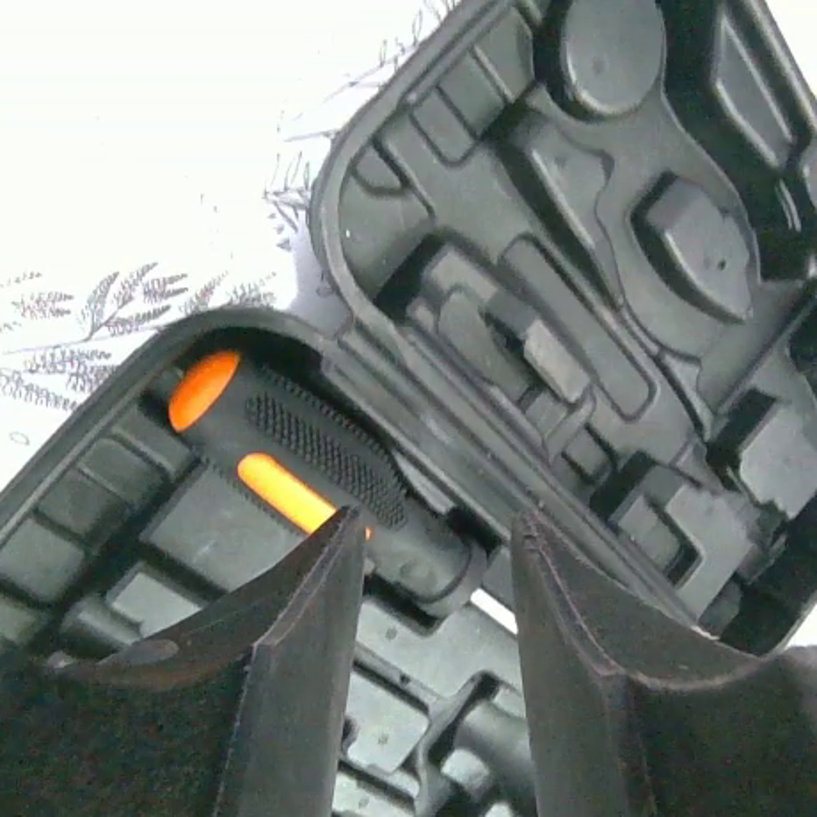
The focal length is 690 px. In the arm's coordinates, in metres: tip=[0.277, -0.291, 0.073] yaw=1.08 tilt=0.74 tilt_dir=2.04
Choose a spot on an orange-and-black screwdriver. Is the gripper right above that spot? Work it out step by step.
Orange-and-black screwdriver: at (247, 418)
Going straight down, the gripper lands at: (364, 465)
Gap right in the image ≈ -0.030 m
Gap up in the image ≈ 0.018 m
Image right, in the arm's axes = (cos(yaw), sin(yaw)) = (cos(1.08), sin(1.08)) = (0.471, 0.882)
Image up, in the arm's axes = (-sin(yaw), cos(yaw)) = (-0.882, 0.471)
Move = gap right × image right + gap up × image up = -0.030 × (0.471, 0.882) + 0.018 × (-0.882, 0.471) = (-0.030, -0.018) m
Target = tip + move = (0.277, -0.291) + (-0.030, -0.018) = (0.247, -0.309) m
Distance to move = √((-0.030)² + (-0.018)²) = 0.035 m
Lined up (within 0.02 m)? 0.035 ≥ 0.02, so no
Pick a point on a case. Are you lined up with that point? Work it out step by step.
Case: at (622, 324)
Going straight down, the gripper lands at: (364, 465)
Gap right in the image ≈ 0.097 m
Gap up in the image ≈ 0.030 m
Image right, in the arm's axes = (cos(yaw), sin(yaw)) = (cos(1.08), sin(1.08)) = (0.471, 0.882)
Image up, in the arm's axes = (-sin(yaw), cos(yaw)) = (-0.882, 0.471)
Move = gap right × image right + gap up × image up = 0.097 × (0.471, 0.882) + 0.030 × (-0.882, 0.471) = (0.019, 0.100) m
Target = tip + move = (0.277, -0.291) + (0.019, 0.100) = (0.296, -0.191) m
Distance to move = √(0.019² + 0.100²) = 0.102 m
Lined up (within 0.02 m)? 0.102 ≥ 0.02, so no
